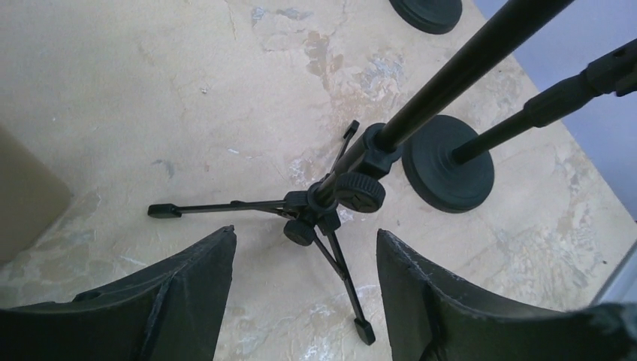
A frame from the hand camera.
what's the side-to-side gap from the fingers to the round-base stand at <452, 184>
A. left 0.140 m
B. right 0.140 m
B.
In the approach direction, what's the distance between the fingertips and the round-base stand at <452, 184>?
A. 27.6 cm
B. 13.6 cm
B.
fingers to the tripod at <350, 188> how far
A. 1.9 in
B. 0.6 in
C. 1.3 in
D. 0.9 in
C.
